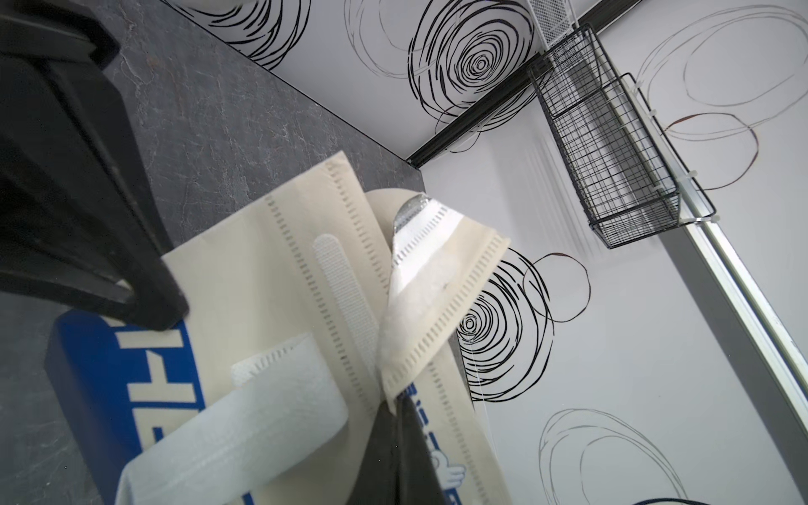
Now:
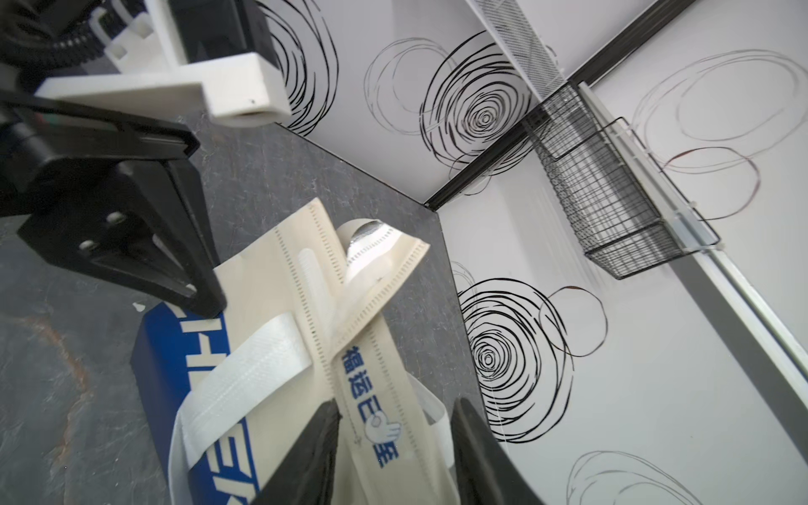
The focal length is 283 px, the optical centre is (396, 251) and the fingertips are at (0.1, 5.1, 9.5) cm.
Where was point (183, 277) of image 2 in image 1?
[110, 270]
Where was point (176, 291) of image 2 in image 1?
[99, 295]
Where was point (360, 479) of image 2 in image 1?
out of view
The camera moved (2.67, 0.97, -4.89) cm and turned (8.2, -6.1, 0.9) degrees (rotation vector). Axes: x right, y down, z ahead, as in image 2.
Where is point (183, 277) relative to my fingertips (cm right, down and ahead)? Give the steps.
In image 1: (110, 270)
Lens distortion: small
Without the rotation = (110, 270) rotated by (-8.2, 6.1, -0.9) degrees = (161, 312)
Disparity in y = 312 − 277 = 35 px
Pixels from centre = 312 − 251 = 61 px
Depth = (focal length × move down − pixels from centre × move ahead) ÷ disparity = (283 × 0.97 − 61 × (-4.89)) ÷ 35 = (274.51 − (-298.29)) ÷ 35 = 572.8 ÷ 35 = 16.4 cm
Right of the camera = (x − centre x) × depth ÷ focal length = (183 − 396) × 16.4 ÷ 283 = -12.3 cm
Down from the camera = (y − centre y) × depth ÷ focal length = (277 − 251) × 16.4 ÷ 283 = 1.5 cm
Offset = (right, down, depth) − fingertips = (-12.3, 1.5, 16.4) − (0.1, 5.1, 9.5) = (-12.4, -3.6, 6.9) cm
Between the fingers? no
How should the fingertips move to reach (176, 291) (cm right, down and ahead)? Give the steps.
In image 1: (99, 295)
Lens distortion: small
Without the rotation = (99, 295) rotated by (-8.2, 6.1, -0.9) degrees = (149, 335)
Disparity in y = 335 − 291 = 44 px
Pixels from centre = 335 − 251 = 84 px
Depth = (focal length × move down − pixels from centre × move ahead) ÷ disparity = (283 × 0.97 − 84 × (-4.89)) ÷ 44 = (274.51 − (-410.76)) ÷ 44 = 685.27 ÷ 44 = 15.6 cm
Right of the camera = (x − centre x) × depth ÷ focal length = (176 − 396) × 15.6 ÷ 283 = -12.1 cm
Down from the camera = (y − centre y) × depth ÷ focal length = (291 − 251) × 15.6 ÷ 283 = 2.2 cm
Offset = (right, down, depth) − fingertips = (-12.1, 2.2, 15.6) − (0.1, 5.1, 9.5) = (-12.2, -2.9, 6.1) cm
Between the fingers? no
